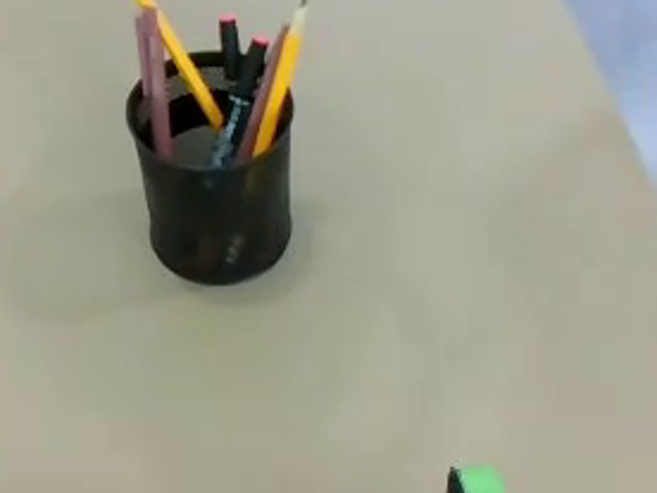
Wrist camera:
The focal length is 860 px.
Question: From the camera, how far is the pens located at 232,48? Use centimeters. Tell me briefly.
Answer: That's 42.7 cm.

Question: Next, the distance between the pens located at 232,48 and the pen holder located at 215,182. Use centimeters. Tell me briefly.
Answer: roughly 7.2 cm

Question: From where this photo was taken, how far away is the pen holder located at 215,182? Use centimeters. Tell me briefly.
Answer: Its depth is about 40.6 cm.

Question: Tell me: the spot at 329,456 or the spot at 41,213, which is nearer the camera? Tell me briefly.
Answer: It's the spot at 329,456.

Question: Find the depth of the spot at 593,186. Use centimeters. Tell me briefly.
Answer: Close to 53.0 cm.

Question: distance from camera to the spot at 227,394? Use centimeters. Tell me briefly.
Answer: Somewhere near 43.6 cm.

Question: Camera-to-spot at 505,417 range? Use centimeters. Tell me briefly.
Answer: It's about 43.6 cm away.

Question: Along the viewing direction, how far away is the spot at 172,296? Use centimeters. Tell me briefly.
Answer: I'd estimate 46.7 cm.

